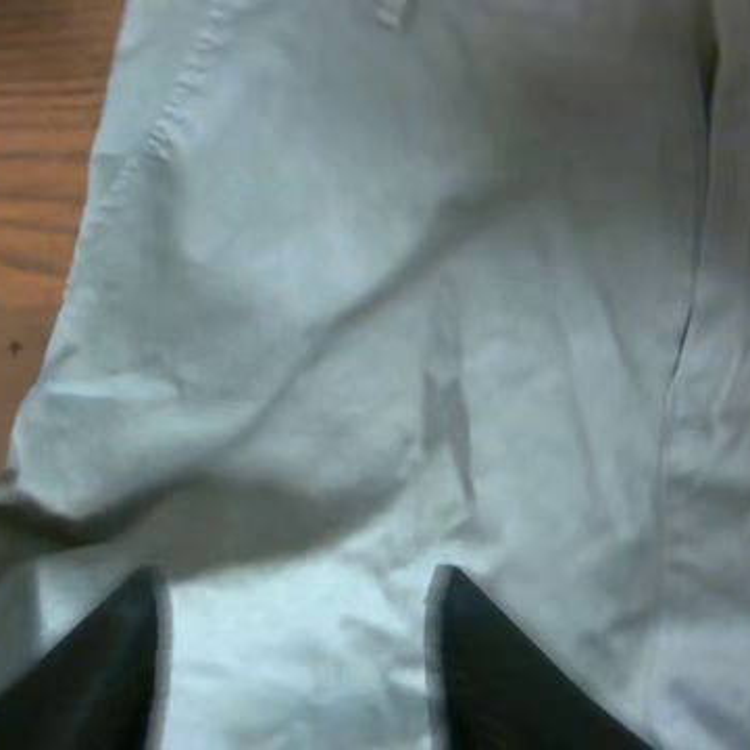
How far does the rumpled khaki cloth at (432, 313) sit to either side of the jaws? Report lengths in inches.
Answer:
Just about 1.8 inches to the right.
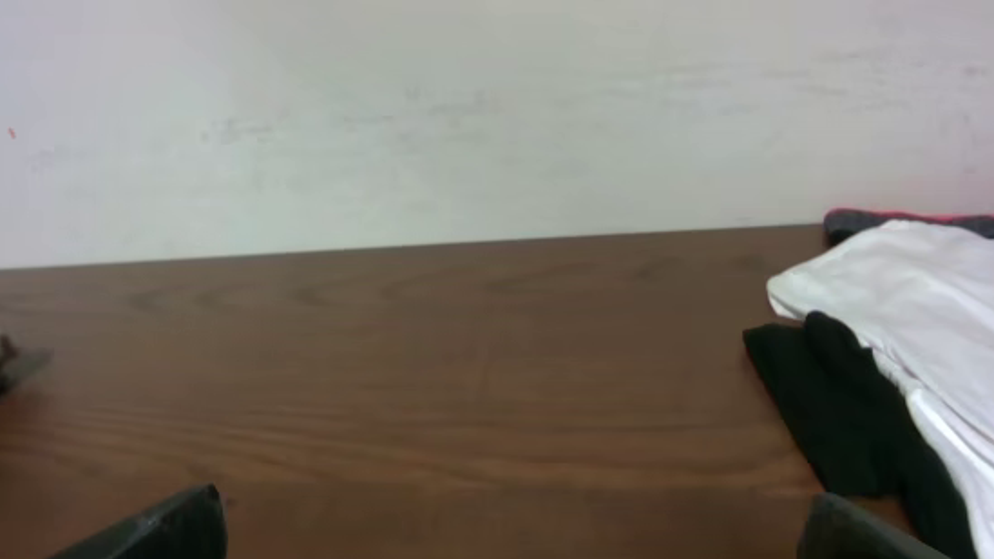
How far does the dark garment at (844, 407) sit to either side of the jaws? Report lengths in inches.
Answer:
Just about 7.2 inches to the right.
